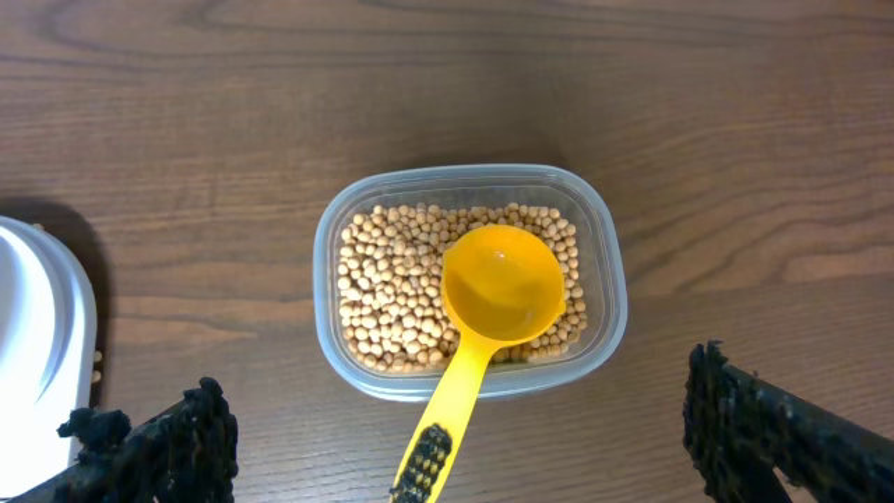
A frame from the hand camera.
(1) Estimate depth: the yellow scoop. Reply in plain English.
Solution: About 24.9 centimeters from the camera.
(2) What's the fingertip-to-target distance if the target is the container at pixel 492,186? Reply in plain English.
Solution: Something like 17.9 centimeters.
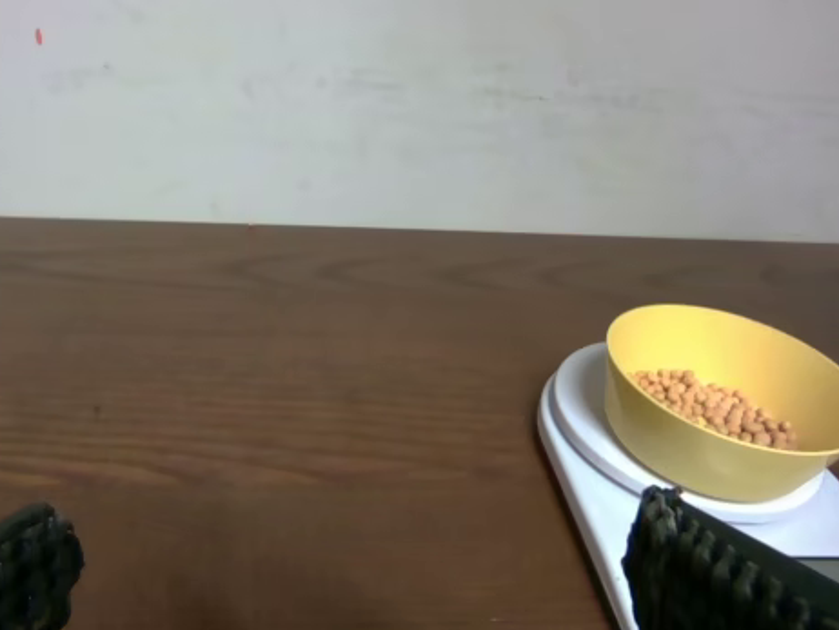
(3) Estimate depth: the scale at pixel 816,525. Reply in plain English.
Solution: About 28.8 centimeters from the camera.
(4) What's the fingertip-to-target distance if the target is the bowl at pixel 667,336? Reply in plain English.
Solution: Something like 31.0 centimeters.
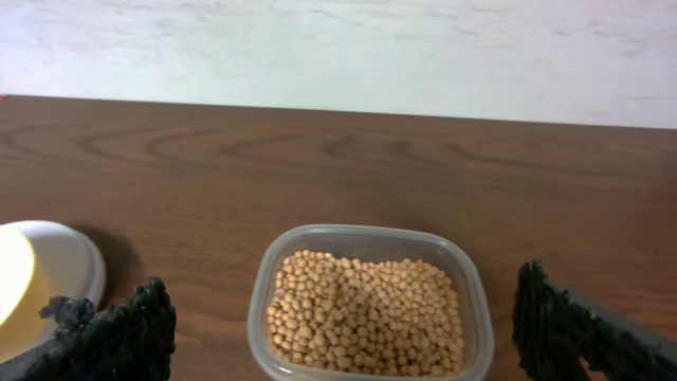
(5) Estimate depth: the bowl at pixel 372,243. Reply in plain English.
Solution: About 27.5 centimeters from the camera.
